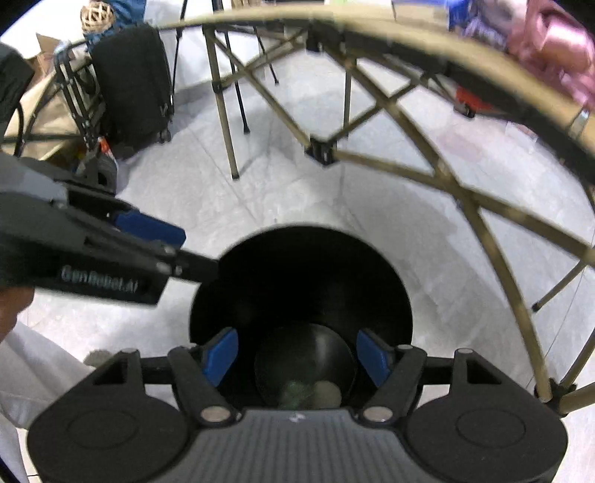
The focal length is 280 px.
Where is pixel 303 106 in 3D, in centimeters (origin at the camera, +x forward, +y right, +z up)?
(105.7, 2.6, 70.4)

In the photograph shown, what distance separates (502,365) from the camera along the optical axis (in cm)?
45.3

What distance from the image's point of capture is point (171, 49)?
0.912 m

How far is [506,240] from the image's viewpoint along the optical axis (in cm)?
63.1

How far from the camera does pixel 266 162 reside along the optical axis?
0.833m

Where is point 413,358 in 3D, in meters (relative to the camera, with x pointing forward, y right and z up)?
(0.085, 0.039, -0.031)

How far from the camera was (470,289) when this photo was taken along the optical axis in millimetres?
561

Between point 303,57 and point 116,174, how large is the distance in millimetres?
1562

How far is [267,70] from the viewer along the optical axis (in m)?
1.314

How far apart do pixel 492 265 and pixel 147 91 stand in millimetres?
1126

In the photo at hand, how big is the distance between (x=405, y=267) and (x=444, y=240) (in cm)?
15.5

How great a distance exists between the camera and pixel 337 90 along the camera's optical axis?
1.163 m

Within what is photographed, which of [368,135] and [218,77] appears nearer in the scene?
[218,77]

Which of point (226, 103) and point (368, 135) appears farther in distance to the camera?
point (226, 103)

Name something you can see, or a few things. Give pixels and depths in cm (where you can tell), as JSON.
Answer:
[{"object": "pink bag", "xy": [554, 48]}, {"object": "black round trash bin", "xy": [298, 275], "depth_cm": 35.5}, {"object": "black suitcase", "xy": [134, 86], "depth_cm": 70.8}, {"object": "tan folding table", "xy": [428, 48]}, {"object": "cart", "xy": [89, 123], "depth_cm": 58.3}]

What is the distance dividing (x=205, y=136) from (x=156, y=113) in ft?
0.754

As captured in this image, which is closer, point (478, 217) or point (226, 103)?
point (478, 217)

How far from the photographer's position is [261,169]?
32.04 inches
